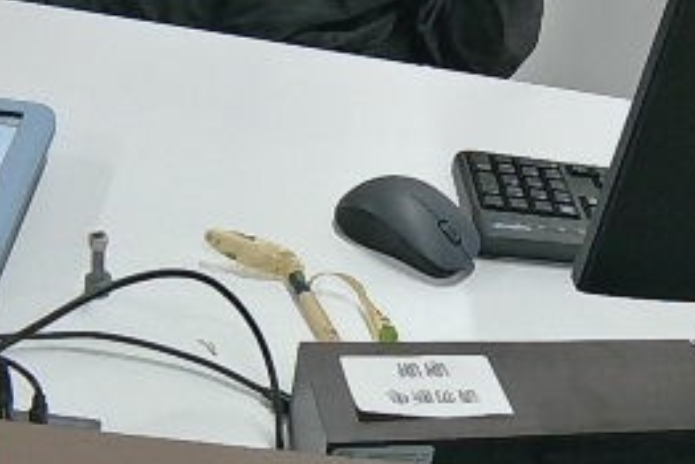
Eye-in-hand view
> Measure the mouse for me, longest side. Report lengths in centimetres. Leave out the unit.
9.8
